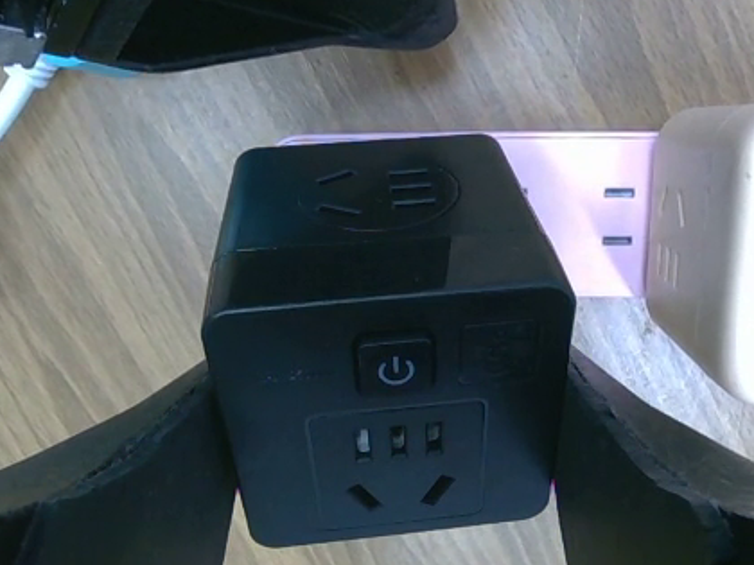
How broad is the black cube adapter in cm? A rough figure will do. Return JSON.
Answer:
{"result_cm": 6}
